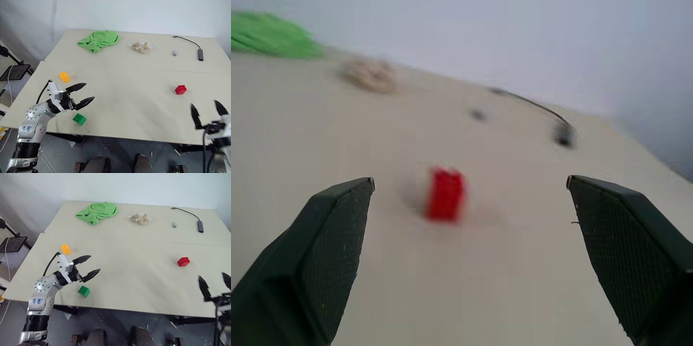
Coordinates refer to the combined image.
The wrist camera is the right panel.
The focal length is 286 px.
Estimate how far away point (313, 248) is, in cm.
6.1
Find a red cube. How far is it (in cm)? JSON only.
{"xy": [445, 193], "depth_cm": 25.1}
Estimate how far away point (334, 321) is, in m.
0.07
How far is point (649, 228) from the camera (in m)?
0.07
